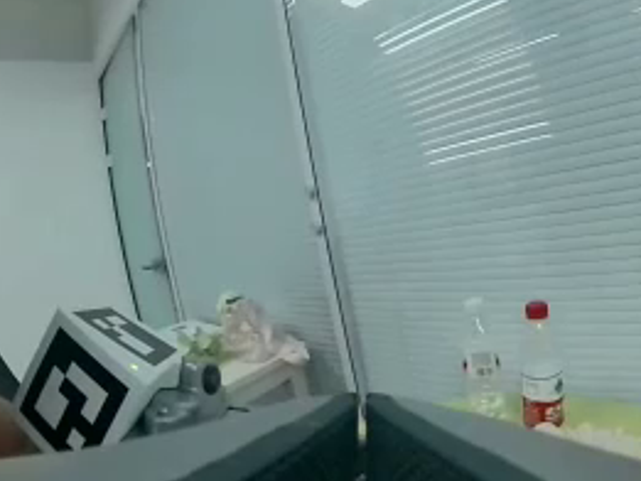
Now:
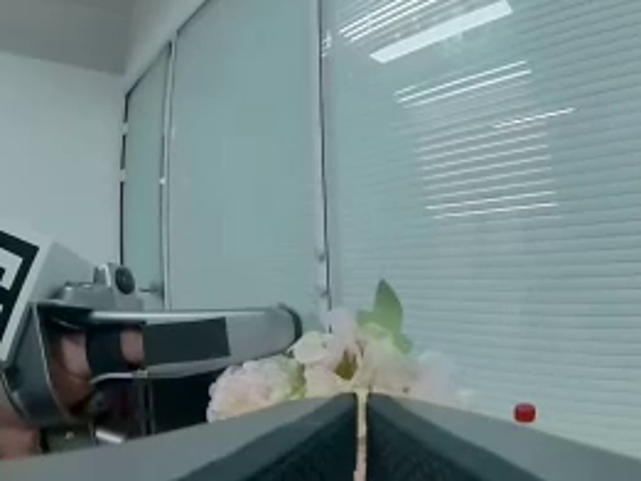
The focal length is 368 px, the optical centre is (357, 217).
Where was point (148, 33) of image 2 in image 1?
[111, 13]
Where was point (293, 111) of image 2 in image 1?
[267, 70]
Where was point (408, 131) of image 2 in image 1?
[386, 73]
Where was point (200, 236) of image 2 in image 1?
[188, 213]
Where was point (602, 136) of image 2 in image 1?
[586, 53]
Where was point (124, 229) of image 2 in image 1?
[118, 213]
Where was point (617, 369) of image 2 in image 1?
[625, 294]
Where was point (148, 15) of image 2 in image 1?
[114, 0]
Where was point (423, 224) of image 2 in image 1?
[410, 166]
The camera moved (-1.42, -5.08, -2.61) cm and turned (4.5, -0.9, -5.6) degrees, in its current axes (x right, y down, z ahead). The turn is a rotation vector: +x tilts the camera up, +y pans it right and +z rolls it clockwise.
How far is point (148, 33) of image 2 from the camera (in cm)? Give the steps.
Match in image 1: (111, 13)
Lens distortion: too large to triangulate
Estimated depth ≈ 208.9 cm
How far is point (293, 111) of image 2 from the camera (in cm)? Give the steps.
Match in image 1: (267, 70)
Lens distortion: too large to triangulate
Estimated depth ≈ 109.3 cm
